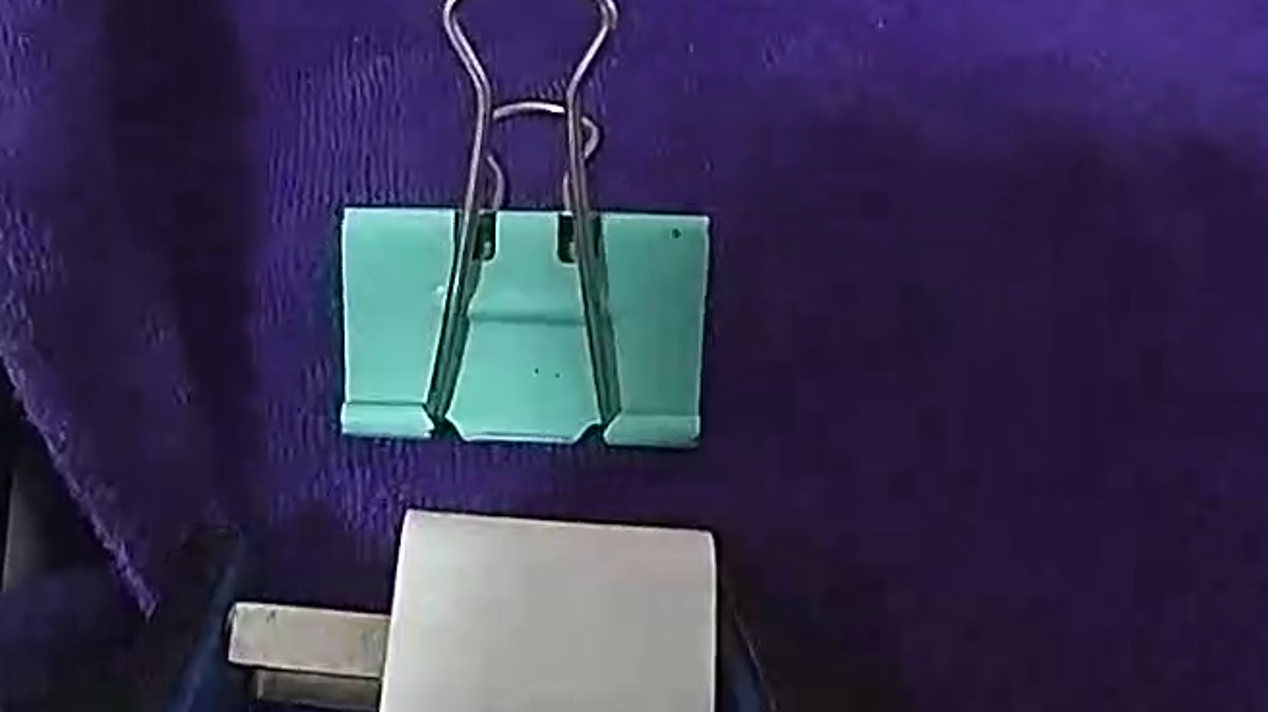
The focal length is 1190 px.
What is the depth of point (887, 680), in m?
0.12
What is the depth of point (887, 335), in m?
0.14
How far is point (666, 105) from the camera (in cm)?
16.4
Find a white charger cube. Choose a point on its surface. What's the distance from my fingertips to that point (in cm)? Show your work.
Where the fingertips would meet: at (461, 574), depth ≈ 13.1 cm
White charger cube: at (554, 656), depth ≈ 9.4 cm
Forward = object depth - fingertip depth = 9.4 - 13.1 = -3.7 cm
Right of the fingertips ≈ 0.8 cm
Down from the fingertips ≈ -0.2 cm
Total distance = √(forward² + right² + down²) = √((-3.7)² + 0.8² + (-0.2)²) = 3.8 cm
